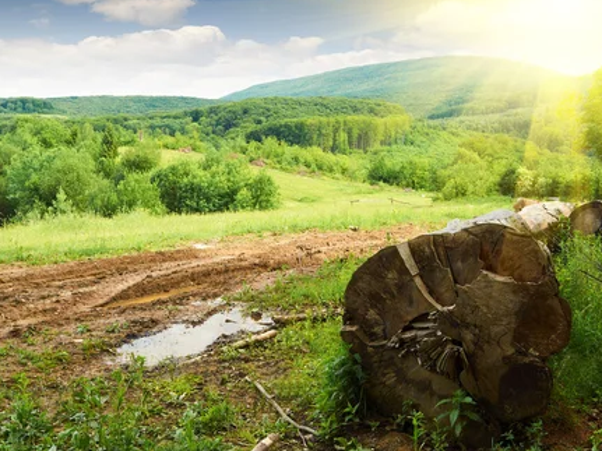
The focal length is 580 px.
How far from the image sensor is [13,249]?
1559 centimetres

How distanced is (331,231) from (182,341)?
1115cm

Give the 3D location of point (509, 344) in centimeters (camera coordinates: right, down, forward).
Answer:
(158, 90, 443)

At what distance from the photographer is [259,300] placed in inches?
408

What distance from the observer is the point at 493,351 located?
14.6ft

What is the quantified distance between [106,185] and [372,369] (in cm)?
4814

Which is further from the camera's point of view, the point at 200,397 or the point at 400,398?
the point at 200,397

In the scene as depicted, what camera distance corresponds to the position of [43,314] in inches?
382

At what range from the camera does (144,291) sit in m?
11.5

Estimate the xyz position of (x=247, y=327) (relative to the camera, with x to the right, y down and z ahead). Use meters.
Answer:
(-0.82, 1.58, 9.00)

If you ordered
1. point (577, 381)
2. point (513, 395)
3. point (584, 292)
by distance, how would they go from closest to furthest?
1. point (513, 395)
2. point (577, 381)
3. point (584, 292)

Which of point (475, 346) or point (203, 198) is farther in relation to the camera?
point (203, 198)

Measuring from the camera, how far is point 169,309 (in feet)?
33.0

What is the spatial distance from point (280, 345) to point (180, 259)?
7.30 meters

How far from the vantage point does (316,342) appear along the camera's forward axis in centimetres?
751

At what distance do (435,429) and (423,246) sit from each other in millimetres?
1496

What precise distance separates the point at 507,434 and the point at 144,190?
4002 cm

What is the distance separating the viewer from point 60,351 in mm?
7688

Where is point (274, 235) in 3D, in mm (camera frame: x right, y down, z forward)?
(-843, 310, 18477)

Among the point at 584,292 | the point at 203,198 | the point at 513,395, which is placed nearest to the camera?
the point at 513,395

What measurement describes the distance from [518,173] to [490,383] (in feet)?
154

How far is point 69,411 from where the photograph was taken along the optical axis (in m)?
5.75

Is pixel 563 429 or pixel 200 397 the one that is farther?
pixel 200 397
